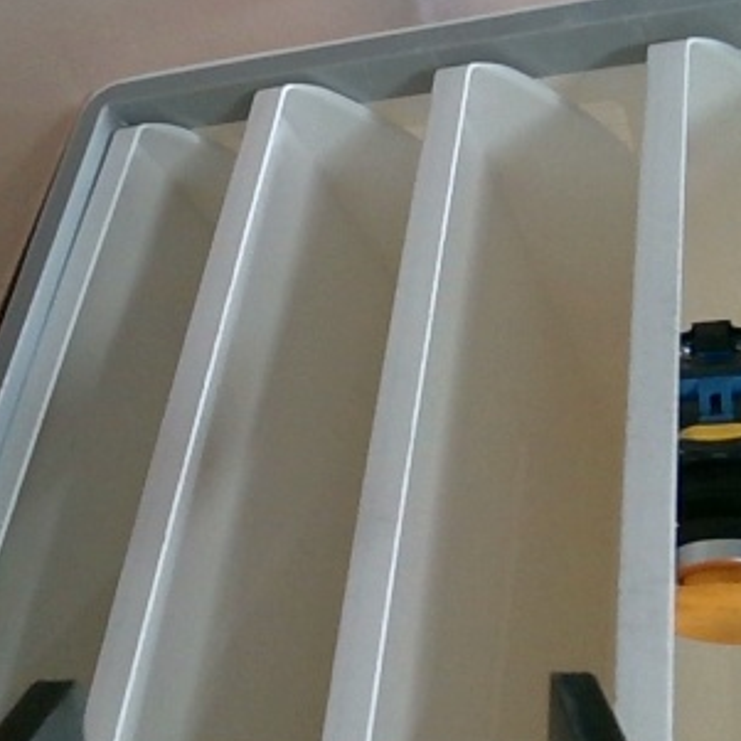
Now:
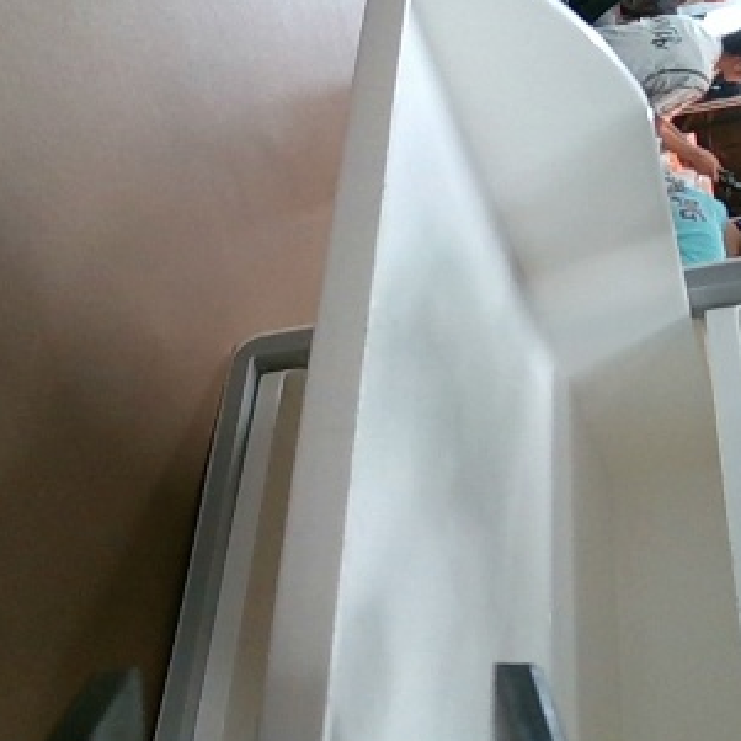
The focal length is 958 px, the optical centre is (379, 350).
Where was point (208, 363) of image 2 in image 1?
[45, 105]
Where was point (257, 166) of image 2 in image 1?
out of view
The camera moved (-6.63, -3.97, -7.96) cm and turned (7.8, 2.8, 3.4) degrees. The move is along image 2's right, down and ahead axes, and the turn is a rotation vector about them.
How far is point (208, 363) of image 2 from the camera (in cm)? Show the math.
Same point in image 1: (45, 105)
Lens distortion: small
With the camera's turn undone = (45, 105) rotated by (-7.8, -2.8, -3.4) degrees = (-10, 258)
Disparity in x = -10 - 208 = -218 px
Pixels from centre = -10 - 379 = -389 px
Depth = (focal length * move right - pixels from centre * move ahead) / disparity = (958 * (-6.63) - (-389) * (-7.96)) / (-218) = (-6351.54 - 3096.44) / (-218) = -9447.98 / (-218) = 43.3 cm
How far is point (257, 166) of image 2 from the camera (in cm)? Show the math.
Same point in image 1: out of view, so can't triangulate
Estimated depth ≈ 50.1 cm
